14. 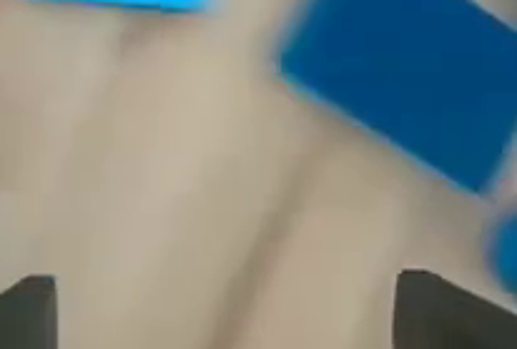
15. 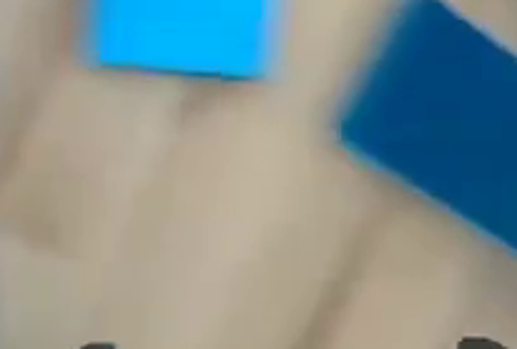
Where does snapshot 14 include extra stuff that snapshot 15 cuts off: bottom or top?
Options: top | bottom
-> bottom
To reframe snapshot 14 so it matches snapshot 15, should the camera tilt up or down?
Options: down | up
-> up
